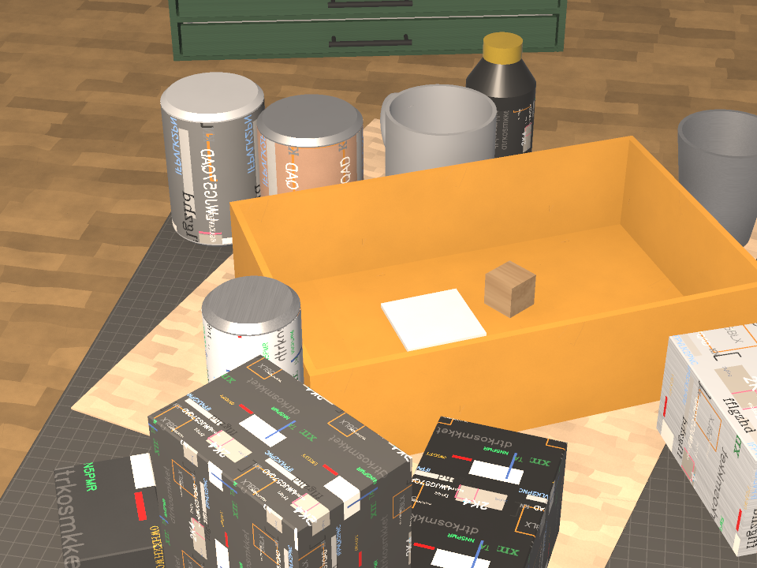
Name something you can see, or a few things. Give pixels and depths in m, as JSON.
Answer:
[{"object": "tile", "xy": [432, 319], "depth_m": 0.961}, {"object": "box", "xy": [110, 514], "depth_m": 0.760}]

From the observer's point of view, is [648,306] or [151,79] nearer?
[648,306]

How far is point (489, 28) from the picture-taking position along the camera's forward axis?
9.015 feet

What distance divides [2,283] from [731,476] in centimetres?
155.6

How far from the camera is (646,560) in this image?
0.785 m

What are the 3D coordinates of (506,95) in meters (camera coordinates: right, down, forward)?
(0.097, -0.143, 1.073)

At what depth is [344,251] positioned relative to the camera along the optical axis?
1001 millimetres

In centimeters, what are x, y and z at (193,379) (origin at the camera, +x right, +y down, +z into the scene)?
(-12.0, 6.2, 91.7)

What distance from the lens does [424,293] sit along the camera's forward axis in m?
0.992

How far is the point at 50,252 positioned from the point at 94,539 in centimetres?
151.4

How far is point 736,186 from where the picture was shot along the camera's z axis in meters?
1.000

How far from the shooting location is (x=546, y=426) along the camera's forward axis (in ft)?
2.880

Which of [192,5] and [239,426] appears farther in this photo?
[192,5]

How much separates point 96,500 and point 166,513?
0.134 meters

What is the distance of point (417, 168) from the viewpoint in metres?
1.020

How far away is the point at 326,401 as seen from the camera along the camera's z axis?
2.061ft

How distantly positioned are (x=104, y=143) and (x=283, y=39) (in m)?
0.448

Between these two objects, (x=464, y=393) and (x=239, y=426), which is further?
(x=464, y=393)
